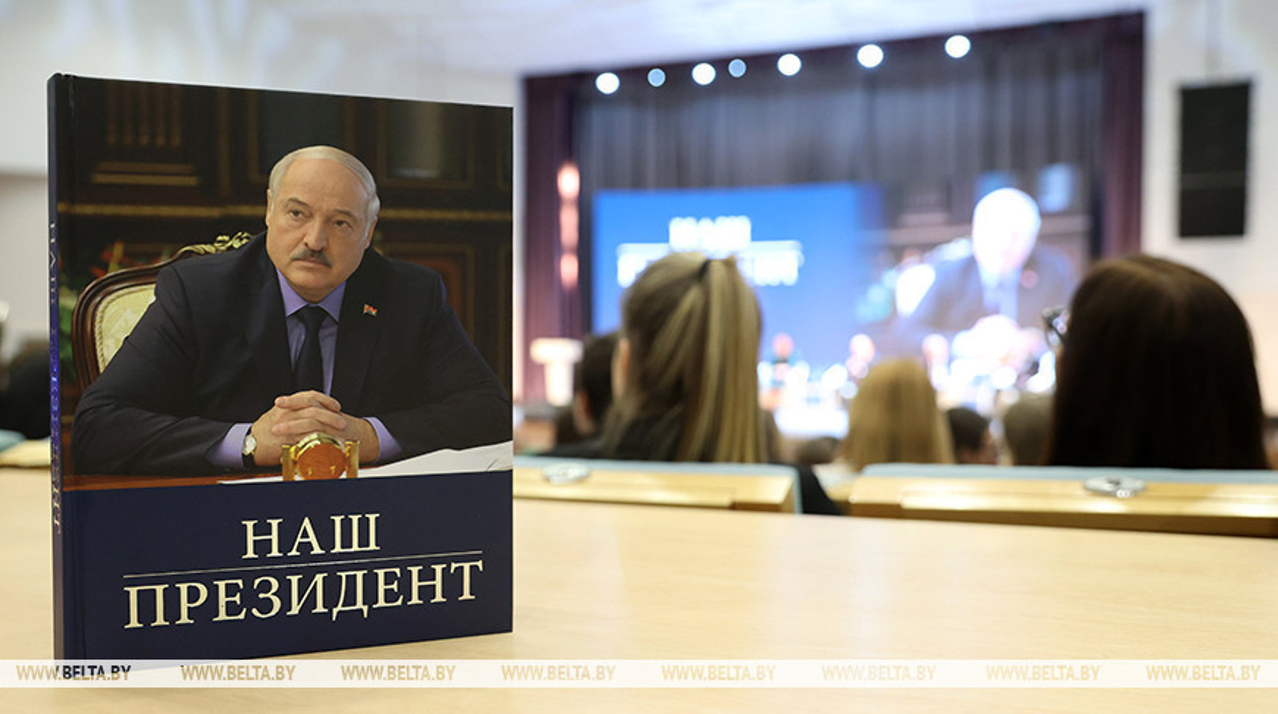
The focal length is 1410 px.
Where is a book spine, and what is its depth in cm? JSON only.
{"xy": [56, 375], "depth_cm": 69.6}
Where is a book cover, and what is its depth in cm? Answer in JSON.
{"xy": [238, 353], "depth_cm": 71.5}
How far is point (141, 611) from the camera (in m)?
0.708
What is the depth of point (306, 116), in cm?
72.3
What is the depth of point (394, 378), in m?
0.743
